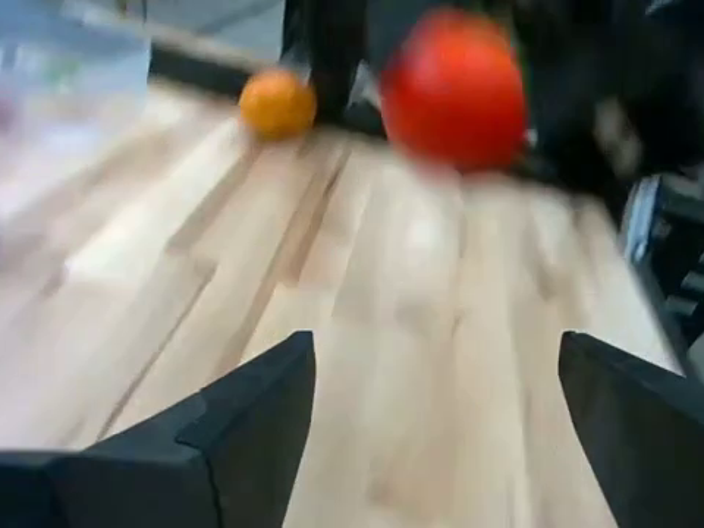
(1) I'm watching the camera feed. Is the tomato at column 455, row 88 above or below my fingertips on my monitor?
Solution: In the picture, the tomato at column 455, row 88 is above the fingertips.
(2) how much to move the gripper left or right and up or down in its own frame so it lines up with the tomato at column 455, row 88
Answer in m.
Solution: Go 0.002 m right and 0.057 m up.
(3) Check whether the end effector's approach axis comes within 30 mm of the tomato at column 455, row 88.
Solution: No.
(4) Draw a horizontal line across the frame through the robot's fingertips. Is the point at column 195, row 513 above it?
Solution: No.
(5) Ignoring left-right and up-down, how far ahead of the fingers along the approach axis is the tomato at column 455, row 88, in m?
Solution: Estimated 0.012 m.
